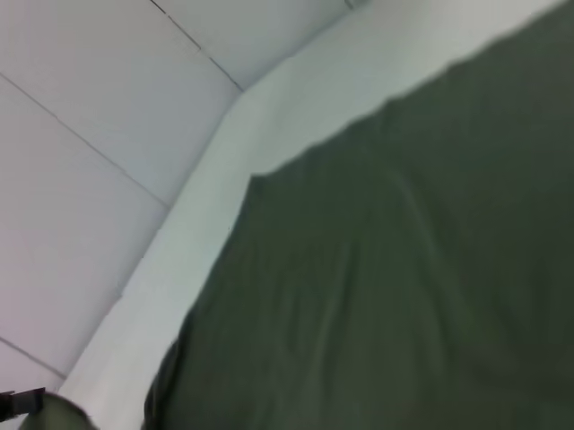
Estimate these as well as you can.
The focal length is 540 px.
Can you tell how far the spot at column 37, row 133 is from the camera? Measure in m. 1.006 m
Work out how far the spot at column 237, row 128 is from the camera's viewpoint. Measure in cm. 116.2 cm
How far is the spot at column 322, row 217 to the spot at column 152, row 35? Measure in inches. 31.2 in
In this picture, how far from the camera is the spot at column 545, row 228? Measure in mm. 371 mm
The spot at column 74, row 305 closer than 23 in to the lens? no
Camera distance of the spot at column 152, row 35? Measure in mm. 1206 mm
